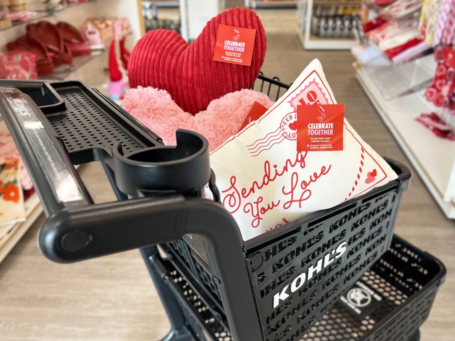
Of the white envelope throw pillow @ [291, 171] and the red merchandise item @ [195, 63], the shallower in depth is the white envelope throw pillow.
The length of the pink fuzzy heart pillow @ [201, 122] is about 0.36 metres.
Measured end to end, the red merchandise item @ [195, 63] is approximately 0.37 metres.
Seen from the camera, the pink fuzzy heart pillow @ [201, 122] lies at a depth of 1.54 metres.
